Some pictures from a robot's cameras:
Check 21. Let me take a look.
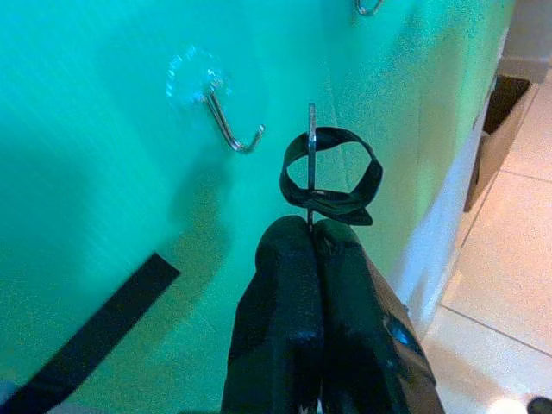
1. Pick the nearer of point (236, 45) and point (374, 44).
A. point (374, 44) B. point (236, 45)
B. point (236, 45)
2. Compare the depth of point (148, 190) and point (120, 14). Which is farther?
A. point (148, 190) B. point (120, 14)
A. point (148, 190)
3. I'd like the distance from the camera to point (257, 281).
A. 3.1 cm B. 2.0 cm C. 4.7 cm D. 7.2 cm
D. 7.2 cm
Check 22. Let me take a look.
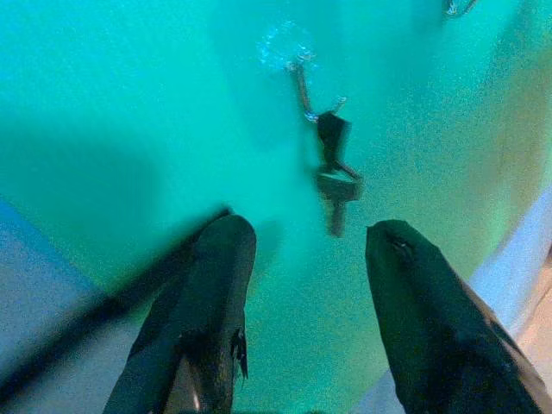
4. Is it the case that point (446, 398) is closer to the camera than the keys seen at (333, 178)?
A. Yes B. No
A. Yes
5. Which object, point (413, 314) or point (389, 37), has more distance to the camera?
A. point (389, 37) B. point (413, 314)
A. point (389, 37)
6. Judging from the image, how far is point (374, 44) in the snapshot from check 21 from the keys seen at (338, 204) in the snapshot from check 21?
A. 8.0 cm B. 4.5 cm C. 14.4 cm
C. 14.4 cm
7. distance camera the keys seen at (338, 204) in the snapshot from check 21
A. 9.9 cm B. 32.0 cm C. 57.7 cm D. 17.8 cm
A. 9.9 cm
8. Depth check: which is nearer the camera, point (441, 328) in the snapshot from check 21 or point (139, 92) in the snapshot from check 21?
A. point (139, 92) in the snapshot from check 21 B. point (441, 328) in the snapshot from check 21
A. point (139, 92) in the snapshot from check 21
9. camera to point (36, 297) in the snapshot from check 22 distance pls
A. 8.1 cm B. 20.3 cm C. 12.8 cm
A. 8.1 cm
